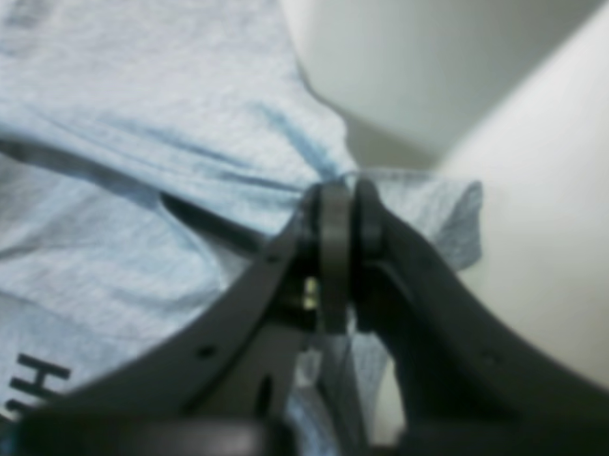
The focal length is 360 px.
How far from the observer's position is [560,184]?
0.139 m

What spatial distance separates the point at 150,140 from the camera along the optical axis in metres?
0.165

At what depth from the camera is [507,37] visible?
14.1 centimetres

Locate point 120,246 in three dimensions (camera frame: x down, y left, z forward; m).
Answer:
(0.009, 0.087, 0.182)

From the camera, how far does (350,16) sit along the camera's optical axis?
16.1 cm

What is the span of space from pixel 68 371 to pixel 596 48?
283mm

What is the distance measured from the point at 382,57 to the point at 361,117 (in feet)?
0.091

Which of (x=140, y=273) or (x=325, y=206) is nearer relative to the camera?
(x=325, y=206)

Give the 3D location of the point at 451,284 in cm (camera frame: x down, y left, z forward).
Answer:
(1.2, -3.1, 7.1)

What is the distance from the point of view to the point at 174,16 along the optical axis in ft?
0.567

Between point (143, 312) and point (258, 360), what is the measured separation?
125 mm

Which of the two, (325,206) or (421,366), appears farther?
(325,206)

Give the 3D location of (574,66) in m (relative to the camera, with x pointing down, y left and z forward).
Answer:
(-0.067, -0.111, 0.134)

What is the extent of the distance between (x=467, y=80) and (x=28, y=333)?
24.7 centimetres

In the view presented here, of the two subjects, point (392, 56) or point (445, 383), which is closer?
point (445, 383)

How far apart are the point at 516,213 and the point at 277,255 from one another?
0.115m

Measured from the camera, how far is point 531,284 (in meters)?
0.146

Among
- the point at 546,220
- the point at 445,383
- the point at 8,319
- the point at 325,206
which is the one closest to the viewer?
the point at 445,383

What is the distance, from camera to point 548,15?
13.6 centimetres

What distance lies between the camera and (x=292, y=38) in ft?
0.550

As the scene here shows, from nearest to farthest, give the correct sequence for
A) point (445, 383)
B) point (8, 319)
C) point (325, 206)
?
point (445, 383) → point (325, 206) → point (8, 319)

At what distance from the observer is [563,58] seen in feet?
0.444

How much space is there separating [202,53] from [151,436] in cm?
16.5
